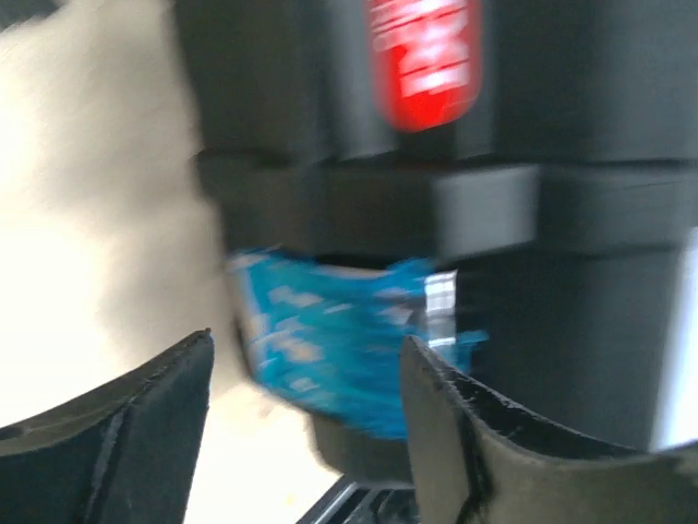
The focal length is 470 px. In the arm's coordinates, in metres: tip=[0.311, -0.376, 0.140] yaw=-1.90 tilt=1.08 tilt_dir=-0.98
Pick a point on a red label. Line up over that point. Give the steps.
Red label: pixel (424, 30)
Where the gripper would land: (131, 304)
Gap right in the image ≈ 0.007 m
Gap up in the image ≈ 0.088 m
Image right, in the arm's axes = (cos(yaw), sin(yaw)) = (cos(-1.90), sin(-1.90)) = (-0.323, -0.946)
Image up, in the arm's axes = (-sin(yaw), cos(yaw)) = (0.946, -0.323)
Move = gap right * image right + gap up * image up = 0.007 * (-0.323, -0.946) + 0.088 * (0.946, -0.323) = (0.081, -0.035) m
New position = tip + move = (0.311, -0.376) + (0.081, -0.035) = (0.392, -0.411) m
Distance to move = sqrt(0.081^2 + (-0.035)^2) = 0.088 m
Lined up to begin with (within 0.02 m)? 0.088 >= 0.02, so no
